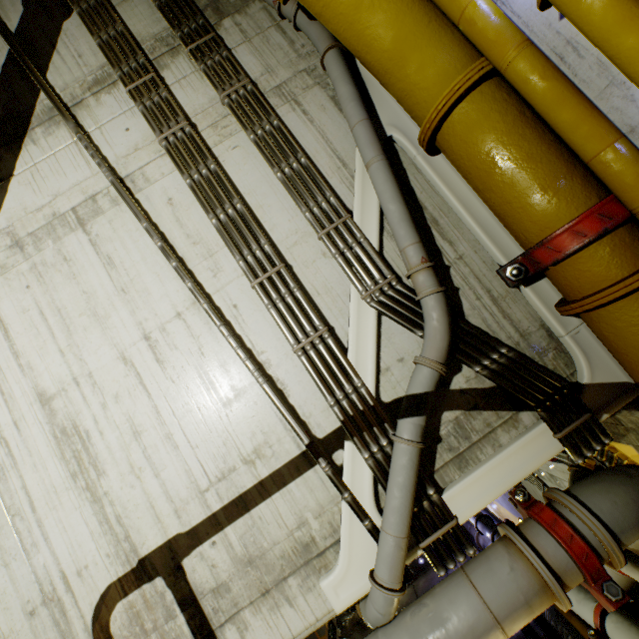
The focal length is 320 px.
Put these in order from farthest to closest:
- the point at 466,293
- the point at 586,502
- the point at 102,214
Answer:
the point at 102,214 → the point at 466,293 → the point at 586,502

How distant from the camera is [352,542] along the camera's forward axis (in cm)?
301

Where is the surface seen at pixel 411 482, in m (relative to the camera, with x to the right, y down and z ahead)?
(0.82, 1.44, 2.82)

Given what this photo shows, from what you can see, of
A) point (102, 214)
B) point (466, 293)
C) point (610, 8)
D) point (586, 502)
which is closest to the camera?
point (610, 8)

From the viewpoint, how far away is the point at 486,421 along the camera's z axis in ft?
10.6

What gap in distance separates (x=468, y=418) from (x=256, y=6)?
228 inches

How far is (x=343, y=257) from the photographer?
3465mm

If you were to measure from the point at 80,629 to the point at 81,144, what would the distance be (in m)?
5.18

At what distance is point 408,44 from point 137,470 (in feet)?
16.2

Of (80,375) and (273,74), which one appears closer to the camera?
(80,375)

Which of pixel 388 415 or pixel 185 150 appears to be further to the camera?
pixel 185 150

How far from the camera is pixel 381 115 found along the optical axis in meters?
3.78

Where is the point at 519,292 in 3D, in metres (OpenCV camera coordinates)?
(2.16, -0.30, 3.45)

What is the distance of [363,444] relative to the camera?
3119 millimetres

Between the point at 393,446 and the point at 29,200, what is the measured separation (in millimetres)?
5063

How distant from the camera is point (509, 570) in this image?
255 centimetres

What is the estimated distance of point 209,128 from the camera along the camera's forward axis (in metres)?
3.96

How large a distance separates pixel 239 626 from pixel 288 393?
7.16 feet

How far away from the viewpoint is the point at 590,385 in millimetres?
3162

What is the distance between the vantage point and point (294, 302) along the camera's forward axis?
3385 mm

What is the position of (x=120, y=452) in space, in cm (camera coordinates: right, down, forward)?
(-208, 139, 333)

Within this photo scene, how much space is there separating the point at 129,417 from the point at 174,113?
11.7 feet
